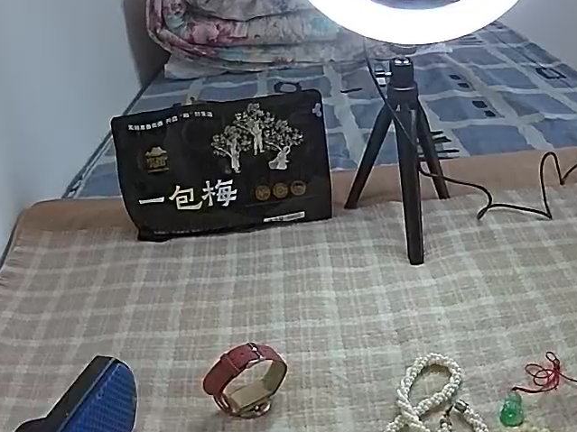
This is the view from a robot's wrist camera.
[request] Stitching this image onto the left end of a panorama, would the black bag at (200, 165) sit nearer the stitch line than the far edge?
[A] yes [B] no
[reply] B
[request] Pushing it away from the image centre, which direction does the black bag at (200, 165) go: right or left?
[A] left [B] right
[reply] A
